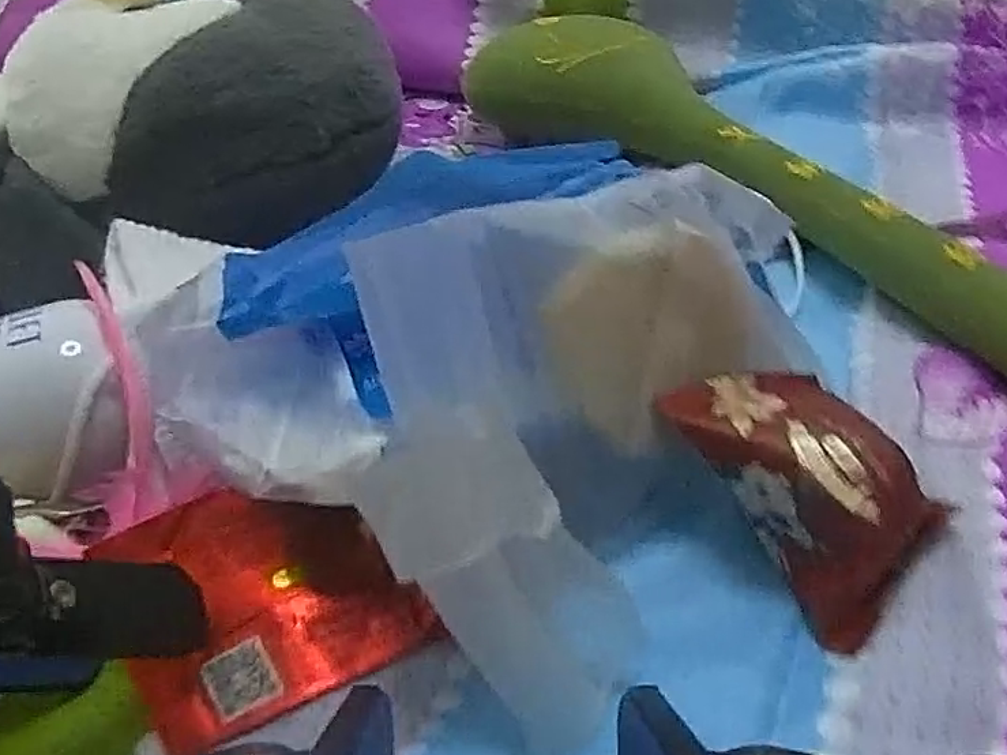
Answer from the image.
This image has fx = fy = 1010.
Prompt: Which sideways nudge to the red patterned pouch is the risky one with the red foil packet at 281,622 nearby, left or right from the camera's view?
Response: left

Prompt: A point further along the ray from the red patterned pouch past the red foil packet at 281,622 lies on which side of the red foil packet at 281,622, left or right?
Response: left

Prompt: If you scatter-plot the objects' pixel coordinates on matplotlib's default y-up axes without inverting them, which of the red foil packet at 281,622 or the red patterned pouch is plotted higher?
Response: the red foil packet

